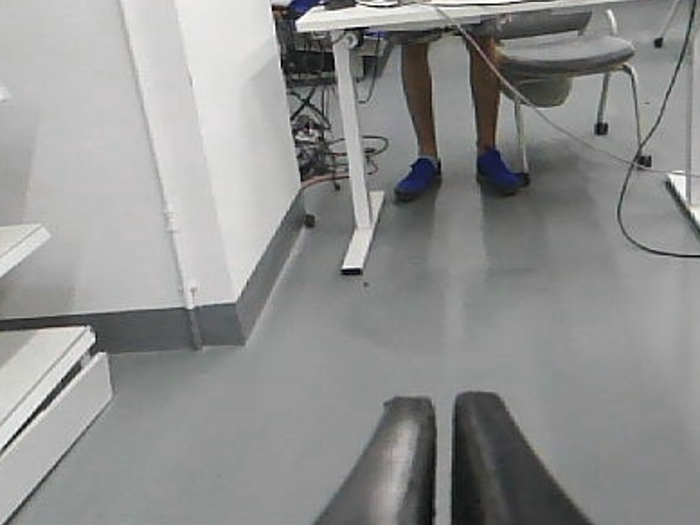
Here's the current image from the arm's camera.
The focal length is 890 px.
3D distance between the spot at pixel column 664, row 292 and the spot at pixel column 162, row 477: 132 cm
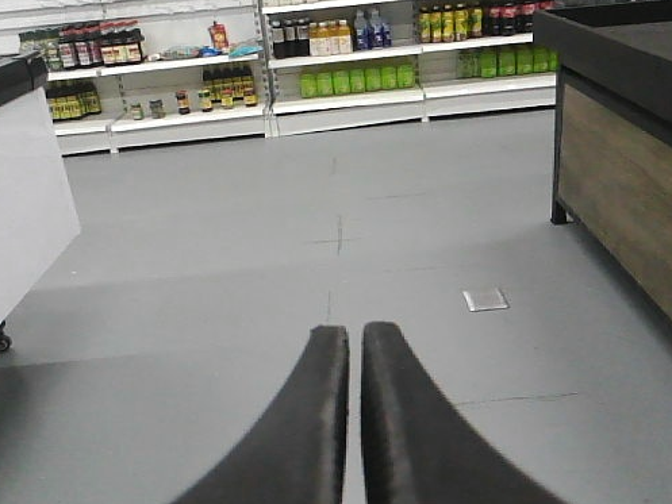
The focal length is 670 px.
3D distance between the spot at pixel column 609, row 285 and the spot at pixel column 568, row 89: 64 cm
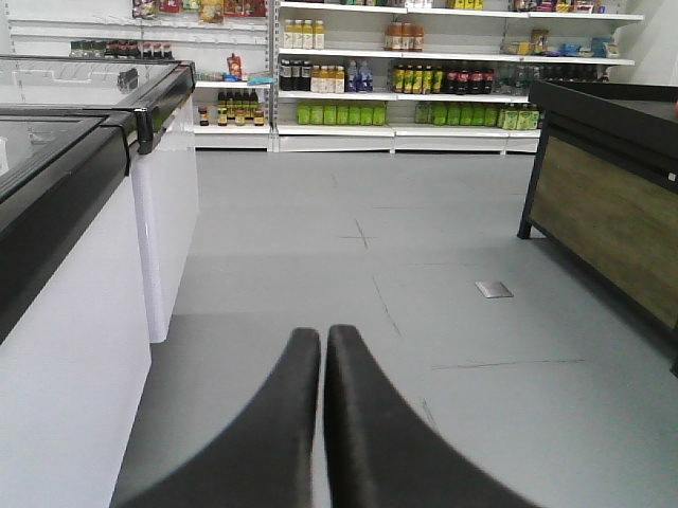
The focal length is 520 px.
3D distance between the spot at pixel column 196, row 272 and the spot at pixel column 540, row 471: 143 cm
